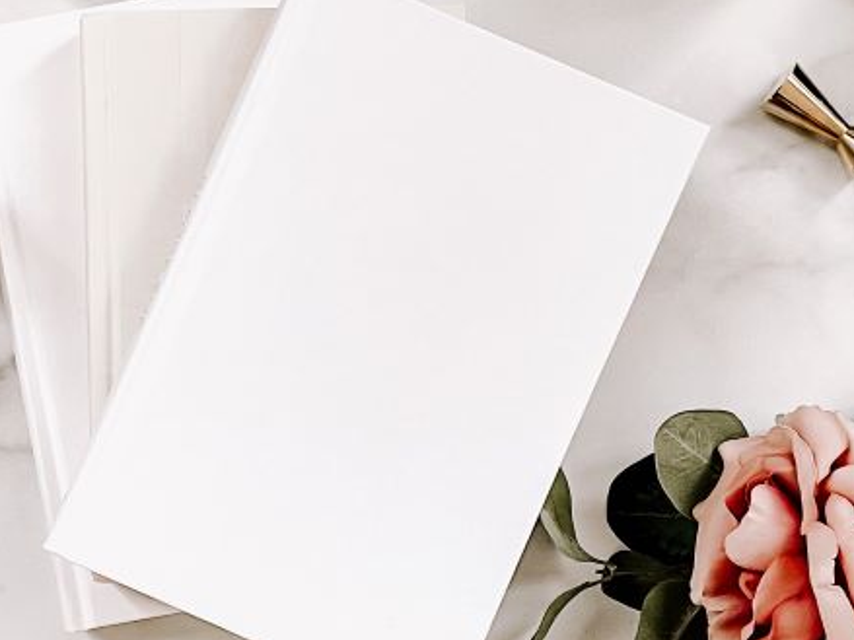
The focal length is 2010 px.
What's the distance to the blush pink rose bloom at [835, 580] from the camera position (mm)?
Somewhere near 609mm.

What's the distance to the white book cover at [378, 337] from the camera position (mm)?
Somewhere near 680mm.

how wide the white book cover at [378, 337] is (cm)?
Roughly 14.6cm.

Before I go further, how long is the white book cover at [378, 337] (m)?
I make the white book cover at [378, 337] about 0.217m.

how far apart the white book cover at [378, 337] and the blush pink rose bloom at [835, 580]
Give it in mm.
approx 168mm

